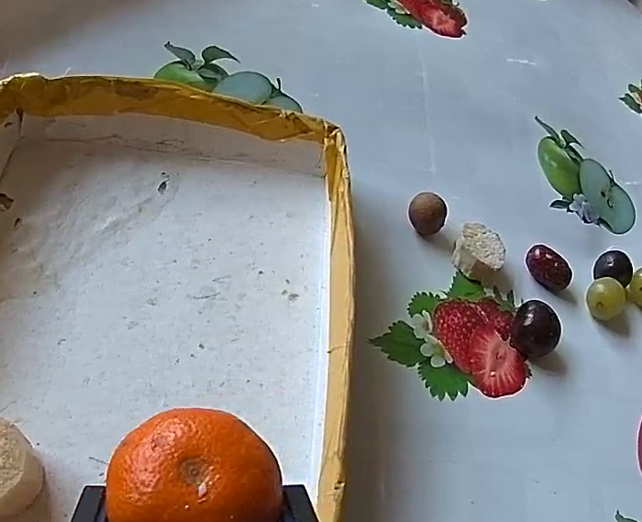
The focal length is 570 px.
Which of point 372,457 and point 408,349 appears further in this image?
point 408,349

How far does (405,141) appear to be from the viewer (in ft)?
1.13

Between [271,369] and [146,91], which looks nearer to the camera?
[271,369]

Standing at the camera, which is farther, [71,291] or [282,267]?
[282,267]

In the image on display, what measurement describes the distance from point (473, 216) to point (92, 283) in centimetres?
21.8

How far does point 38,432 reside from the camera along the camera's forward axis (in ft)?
0.66

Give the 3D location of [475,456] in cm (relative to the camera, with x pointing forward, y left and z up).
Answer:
(24.3, -7.4, -8.5)

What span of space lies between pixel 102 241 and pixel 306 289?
0.338 feet

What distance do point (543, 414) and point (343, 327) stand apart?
123mm

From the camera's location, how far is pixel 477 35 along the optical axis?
16.33 inches

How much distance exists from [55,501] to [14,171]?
0.598 ft

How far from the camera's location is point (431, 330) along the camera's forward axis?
0.28m

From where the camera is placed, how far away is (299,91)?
0.34 metres

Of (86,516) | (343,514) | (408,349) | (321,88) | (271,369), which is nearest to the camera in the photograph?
(86,516)

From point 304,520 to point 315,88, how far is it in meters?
0.29

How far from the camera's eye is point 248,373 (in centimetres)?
23.9

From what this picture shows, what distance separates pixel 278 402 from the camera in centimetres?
23.4

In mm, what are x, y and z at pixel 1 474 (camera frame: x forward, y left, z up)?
(165, 111, -74)

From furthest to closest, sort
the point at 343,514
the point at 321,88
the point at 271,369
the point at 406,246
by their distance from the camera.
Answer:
the point at 321,88 > the point at 406,246 > the point at 271,369 > the point at 343,514

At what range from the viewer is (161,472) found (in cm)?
9.4

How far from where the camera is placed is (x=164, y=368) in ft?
0.76

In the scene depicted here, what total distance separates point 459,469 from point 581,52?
16.27 inches

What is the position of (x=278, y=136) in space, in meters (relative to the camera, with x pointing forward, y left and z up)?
(0.301, 0.021, 0.067)
